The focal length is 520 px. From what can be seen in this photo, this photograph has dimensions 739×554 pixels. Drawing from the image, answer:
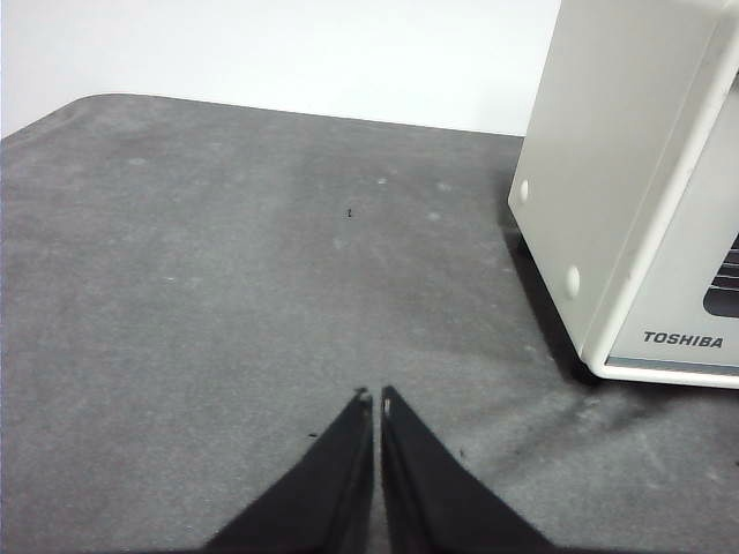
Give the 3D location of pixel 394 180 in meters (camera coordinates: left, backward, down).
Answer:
(-0.016, -0.535, -0.099)

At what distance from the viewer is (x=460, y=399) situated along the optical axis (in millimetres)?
287

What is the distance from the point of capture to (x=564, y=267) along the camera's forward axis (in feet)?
1.031

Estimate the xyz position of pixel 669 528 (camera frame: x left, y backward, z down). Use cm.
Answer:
(-12.9, -23.3, 11.1)

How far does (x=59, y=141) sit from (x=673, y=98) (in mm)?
552

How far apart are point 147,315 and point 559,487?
249 millimetres

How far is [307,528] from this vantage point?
6.9 centimetres

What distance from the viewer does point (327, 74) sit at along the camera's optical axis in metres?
0.665

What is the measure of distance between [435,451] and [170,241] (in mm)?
351

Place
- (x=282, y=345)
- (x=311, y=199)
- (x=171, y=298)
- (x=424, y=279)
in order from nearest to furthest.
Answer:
(x=282, y=345) → (x=171, y=298) → (x=424, y=279) → (x=311, y=199)

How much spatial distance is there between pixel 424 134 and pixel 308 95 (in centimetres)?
15.8

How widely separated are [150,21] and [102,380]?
52.5cm

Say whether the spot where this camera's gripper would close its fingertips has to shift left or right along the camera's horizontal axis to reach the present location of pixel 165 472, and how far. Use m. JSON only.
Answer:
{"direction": "left", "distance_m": 0.095}

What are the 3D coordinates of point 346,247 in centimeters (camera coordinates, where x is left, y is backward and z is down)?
(2.5, -41.3, -2.4)

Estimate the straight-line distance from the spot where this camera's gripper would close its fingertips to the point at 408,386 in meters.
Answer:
0.173

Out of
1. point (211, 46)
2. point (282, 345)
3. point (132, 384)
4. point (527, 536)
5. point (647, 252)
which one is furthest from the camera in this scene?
point (211, 46)

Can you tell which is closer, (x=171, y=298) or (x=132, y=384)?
(x=132, y=384)

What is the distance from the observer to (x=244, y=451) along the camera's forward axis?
0.246m

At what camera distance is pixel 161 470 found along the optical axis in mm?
234

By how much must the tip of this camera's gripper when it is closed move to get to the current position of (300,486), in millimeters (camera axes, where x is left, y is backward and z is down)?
(13, 44, 2)

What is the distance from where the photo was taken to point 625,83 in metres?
0.256

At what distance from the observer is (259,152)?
0.560 metres

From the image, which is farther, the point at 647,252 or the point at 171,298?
the point at 171,298

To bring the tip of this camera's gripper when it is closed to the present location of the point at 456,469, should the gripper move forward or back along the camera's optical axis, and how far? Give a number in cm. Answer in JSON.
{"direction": "back", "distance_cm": 4.0}

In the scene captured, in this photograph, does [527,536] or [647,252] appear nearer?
[527,536]

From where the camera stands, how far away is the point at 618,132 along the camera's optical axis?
10.21 inches

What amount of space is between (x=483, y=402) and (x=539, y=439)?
34 mm
